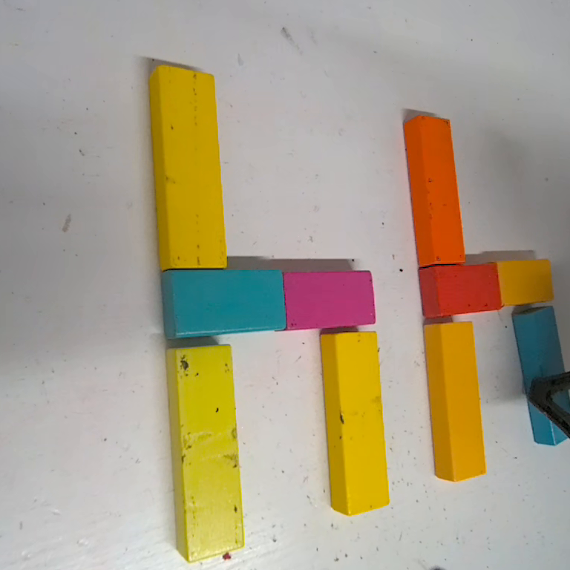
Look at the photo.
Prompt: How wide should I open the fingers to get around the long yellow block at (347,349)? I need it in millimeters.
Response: approx. 31 mm

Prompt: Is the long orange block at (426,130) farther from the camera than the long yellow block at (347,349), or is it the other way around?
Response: the long orange block

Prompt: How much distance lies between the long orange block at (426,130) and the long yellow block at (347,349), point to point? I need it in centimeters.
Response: approx. 14.7 cm

